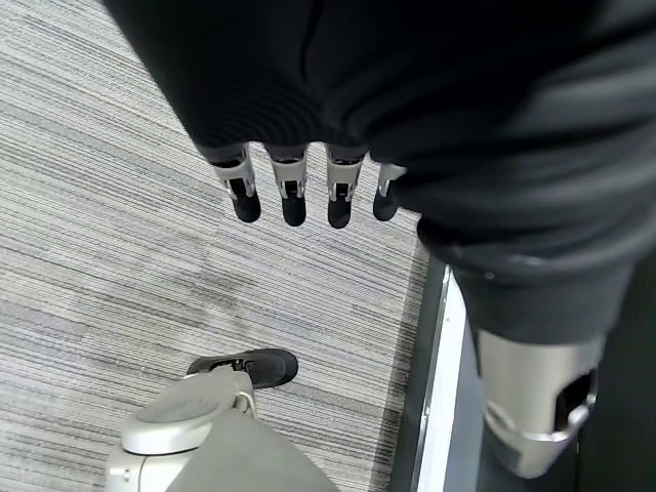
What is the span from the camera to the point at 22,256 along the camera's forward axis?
1.636 ft

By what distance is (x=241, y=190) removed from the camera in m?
0.166

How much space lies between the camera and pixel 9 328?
47.6 centimetres

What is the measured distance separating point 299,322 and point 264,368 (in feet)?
0.357

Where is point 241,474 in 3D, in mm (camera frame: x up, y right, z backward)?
(-107, -49, -164)

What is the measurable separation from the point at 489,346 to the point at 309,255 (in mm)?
604

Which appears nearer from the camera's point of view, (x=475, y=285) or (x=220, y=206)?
(x=475, y=285)

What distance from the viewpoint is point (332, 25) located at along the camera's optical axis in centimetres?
5.0

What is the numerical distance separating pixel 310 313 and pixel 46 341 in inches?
16.66

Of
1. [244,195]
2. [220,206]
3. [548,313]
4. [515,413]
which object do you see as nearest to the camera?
[548,313]

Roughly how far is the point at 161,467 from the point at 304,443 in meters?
0.430

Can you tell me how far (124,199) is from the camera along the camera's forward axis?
1.862ft

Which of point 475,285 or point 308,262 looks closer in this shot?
point 475,285

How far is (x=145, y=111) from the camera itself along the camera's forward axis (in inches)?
24.00

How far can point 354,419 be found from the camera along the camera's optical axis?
25.04 inches

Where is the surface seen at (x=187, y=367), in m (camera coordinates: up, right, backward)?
(-0.176, -0.259, -0.552)

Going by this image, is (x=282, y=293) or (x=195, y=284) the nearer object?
(x=195, y=284)

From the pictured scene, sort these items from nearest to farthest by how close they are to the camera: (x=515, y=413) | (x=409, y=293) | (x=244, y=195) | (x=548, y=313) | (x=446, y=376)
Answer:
(x=548, y=313), (x=515, y=413), (x=244, y=195), (x=446, y=376), (x=409, y=293)

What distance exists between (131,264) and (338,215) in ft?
1.676

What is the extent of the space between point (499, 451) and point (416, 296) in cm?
64.6

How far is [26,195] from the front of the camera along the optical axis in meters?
0.516

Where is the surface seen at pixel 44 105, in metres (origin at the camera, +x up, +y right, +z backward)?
(0.281, -0.512, -0.552)

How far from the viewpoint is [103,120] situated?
581 mm
